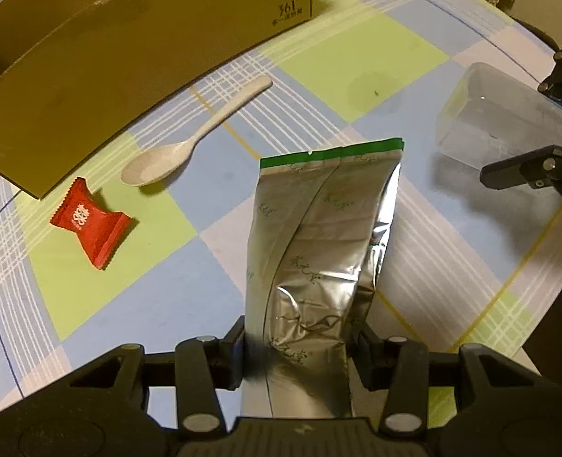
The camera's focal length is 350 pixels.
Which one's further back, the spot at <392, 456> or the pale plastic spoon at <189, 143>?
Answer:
Probably the pale plastic spoon at <189, 143>.
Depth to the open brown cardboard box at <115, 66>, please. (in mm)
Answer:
Close to 217 mm.
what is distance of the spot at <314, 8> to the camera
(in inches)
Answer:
I'd estimate 12 in.
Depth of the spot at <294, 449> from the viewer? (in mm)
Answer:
Depth: 51 mm.
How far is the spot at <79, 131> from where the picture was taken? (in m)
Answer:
Close to 0.24 m.
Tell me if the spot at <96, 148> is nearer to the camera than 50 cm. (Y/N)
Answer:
Y
